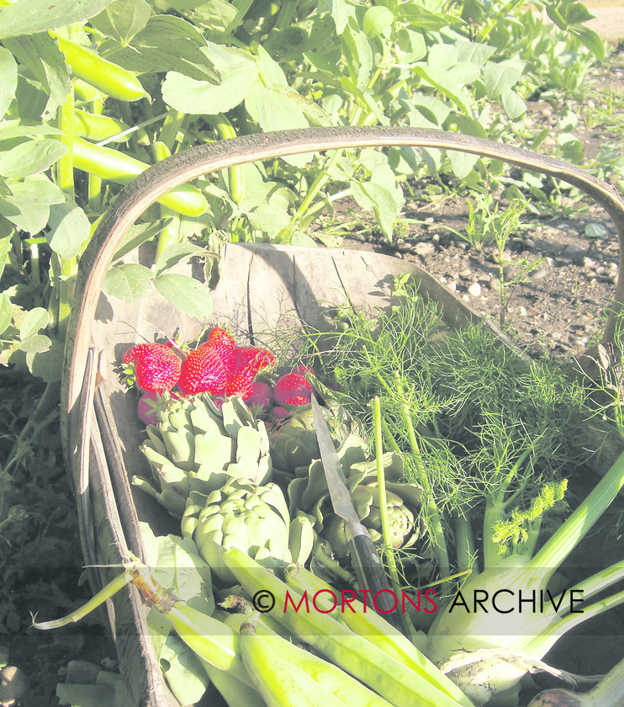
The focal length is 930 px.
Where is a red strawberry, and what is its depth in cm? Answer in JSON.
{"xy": [153, 366], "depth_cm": 69.9}
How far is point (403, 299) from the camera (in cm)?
83.0
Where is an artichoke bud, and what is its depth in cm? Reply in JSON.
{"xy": [203, 449], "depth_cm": 64.8}
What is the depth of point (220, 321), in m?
0.810
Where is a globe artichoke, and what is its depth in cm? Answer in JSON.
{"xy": [361, 497], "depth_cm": 64.0}
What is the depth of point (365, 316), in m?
0.823
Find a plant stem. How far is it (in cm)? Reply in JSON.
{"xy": [384, 518], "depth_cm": 60.1}
